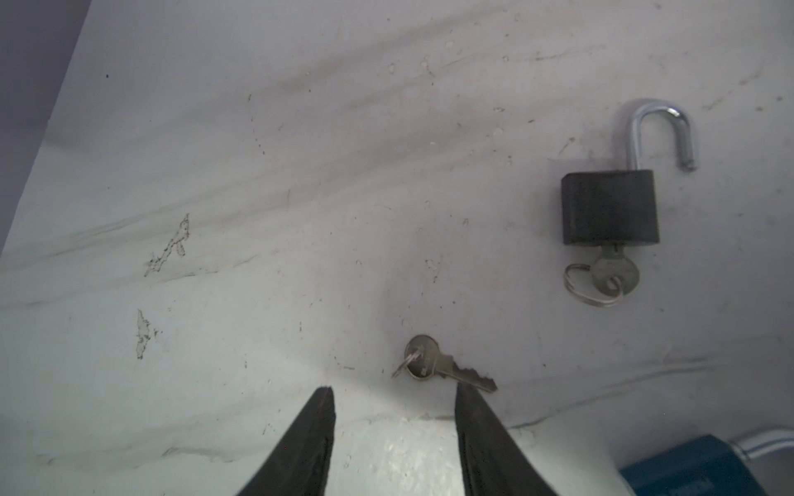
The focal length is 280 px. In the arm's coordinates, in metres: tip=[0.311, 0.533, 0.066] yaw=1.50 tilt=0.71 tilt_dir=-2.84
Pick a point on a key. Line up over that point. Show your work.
Key: pixel (434, 362)
Where the gripper would land: (414, 368)
Offset right in the image ~ 0.009 m
Offset up in the image ~ 0.004 m
Image right, in the arm's axes = (cos(yaw), sin(yaw)) = (cos(1.50), sin(1.50)) = (0.071, 0.997)
Image up, in the arm's axes = (-sin(yaw), cos(yaw)) = (-0.997, 0.071)
Move = offset right * image right + offset up * image up = 0.009 * (0.071, 0.997) + 0.004 * (-0.997, 0.071) = (-0.003, 0.009) m
Goal = tip + move = (0.311, 0.533) + (-0.003, 0.009) = (0.308, 0.542) m
Length of the move = sqrt((-0.003)**2 + 0.009**2) = 0.009 m
Already lined up (within 0.02 m)? 0.009 < 0.02, so yes
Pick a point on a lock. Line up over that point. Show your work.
Lock: pixel (610, 218)
Where the gripper would land: (414, 368)
Offset right in the image ~ 0.083 m
Offset up in the image ~ 0.061 m
Image right, in the arm's axes = (cos(yaw), sin(yaw)) = (cos(1.50), sin(1.50)) = (0.071, 0.997)
Image up, in the arm's axes = (-sin(yaw), cos(yaw)) = (-0.997, 0.071)
Move = offset right * image right + offset up * image up = 0.083 * (0.071, 0.997) + 0.061 * (-0.997, 0.071) = (-0.055, 0.087) m
Goal = tip + move = (0.311, 0.533) + (-0.055, 0.087) = (0.256, 0.620) m
Length of the move = sqrt((-0.055)**2 + 0.087**2) = 0.103 m
Already lined up (within 0.02 m)? 0.103 >= 0.02, so no
